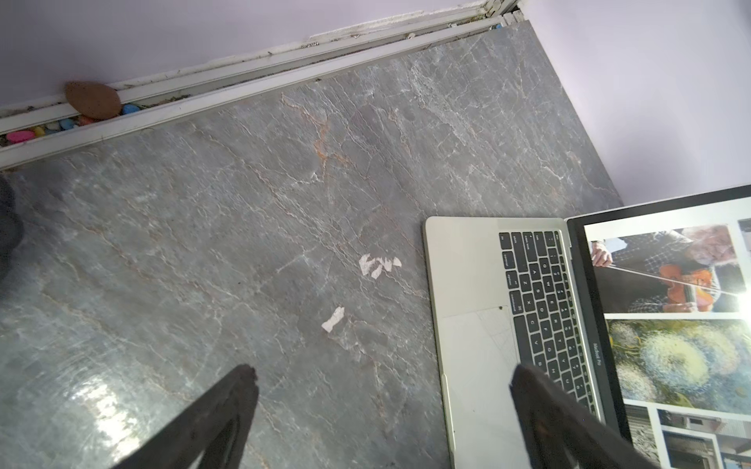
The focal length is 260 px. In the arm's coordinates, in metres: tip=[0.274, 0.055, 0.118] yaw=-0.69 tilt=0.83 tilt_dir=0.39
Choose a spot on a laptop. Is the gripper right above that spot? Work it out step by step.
Laptop: at (608, 297)
Spot straight below the gripper: (310, 342)
Offset right in the image ≈ 0.327 m
Offset up in the image ≈ 0.029 m
Image right, in the arm's axes = (cos(yaw), sin(yaw)) = (cos(-0.69), sin(-0.69)) = (0.771, -0.637)
Image up, in the arm's axes = (-sin(yaw), cos(yaw)) = (0.637, 0.771)
Move = offset right × image right + offset up × image up = 0.327 × (0.771, -0.637) + 0.029 × (0.637, 0.771) = (0.271, -0.186) m
Goal = tip + move = (0.274, 0.055) + (0.271, -0.186) = (0.545, -0.131) m
Length of the move = √(0.271² + (-0.186)²) = 0.329 m
Lined up (within 0.02 m)? 0.329 ≥ 0.02, so no
